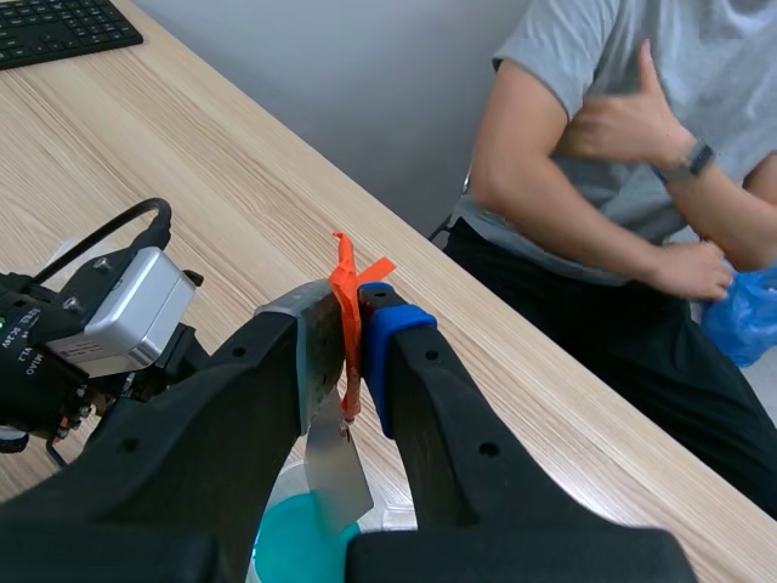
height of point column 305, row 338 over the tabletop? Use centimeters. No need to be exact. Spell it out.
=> thirty-two centimetres
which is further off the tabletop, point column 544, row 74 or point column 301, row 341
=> point column 301, row 341
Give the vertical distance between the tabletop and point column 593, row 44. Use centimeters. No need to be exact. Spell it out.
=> twenty centimetres
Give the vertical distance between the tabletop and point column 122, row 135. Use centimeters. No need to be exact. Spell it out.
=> zero centimetres
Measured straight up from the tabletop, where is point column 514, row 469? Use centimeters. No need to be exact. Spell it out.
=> thirty-five centimetres
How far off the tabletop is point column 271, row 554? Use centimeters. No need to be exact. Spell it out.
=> two centimetres
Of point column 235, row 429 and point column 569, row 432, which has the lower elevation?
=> point column 569, row 432
